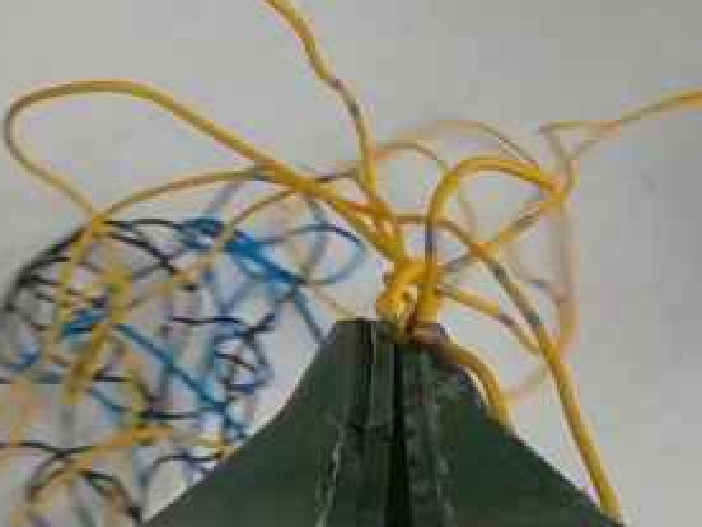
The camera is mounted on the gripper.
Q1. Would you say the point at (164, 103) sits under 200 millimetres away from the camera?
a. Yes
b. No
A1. b. No

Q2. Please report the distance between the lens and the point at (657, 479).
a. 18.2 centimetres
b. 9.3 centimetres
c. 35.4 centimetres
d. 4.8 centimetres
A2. c. 35.4 centimetres

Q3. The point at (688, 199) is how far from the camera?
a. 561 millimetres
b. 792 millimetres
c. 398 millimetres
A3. c. 398 millimetres

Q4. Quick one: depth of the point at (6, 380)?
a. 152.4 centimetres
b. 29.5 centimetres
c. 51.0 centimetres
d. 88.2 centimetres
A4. b. 29.5 centimetres

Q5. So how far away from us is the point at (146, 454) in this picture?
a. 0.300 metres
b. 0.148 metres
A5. a. 0.300 metres

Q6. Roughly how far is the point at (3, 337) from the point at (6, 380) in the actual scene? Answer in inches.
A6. 0.5 inches

